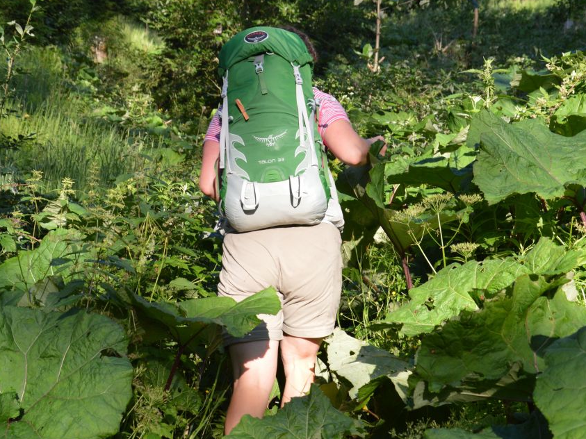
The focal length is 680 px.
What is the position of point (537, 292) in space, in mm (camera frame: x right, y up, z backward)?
(790, -235, -2229)

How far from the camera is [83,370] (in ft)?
7.70

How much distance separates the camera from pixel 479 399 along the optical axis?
2.23 meters

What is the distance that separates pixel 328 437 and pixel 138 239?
167 cm

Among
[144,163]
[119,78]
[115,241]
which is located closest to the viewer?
[115,241]

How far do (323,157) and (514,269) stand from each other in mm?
919

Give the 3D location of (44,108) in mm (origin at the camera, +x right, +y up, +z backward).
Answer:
(-3252, 1453, -8784)

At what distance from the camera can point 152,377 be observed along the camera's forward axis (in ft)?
9.57

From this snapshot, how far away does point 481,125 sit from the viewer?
2.87 metres

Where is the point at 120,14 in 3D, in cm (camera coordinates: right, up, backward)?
(-519, 616, -2026)

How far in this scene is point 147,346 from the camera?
9.80 ft

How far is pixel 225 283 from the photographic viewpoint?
9.44 ft

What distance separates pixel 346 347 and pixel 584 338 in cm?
144

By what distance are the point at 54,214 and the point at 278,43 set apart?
6.58ft

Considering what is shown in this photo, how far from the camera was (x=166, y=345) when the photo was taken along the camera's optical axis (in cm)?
318

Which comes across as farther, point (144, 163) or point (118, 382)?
point (144, 163)

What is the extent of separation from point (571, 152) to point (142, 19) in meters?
12.5

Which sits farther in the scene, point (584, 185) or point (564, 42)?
point (564, 42)

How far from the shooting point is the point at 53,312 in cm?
251

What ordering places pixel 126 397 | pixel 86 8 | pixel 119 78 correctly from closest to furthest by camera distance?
pixel 126 397, pixel 119 78, pixel 86 8

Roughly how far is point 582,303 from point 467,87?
649cm

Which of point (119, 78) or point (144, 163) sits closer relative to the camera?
point (144, 163)

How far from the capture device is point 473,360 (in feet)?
7.25
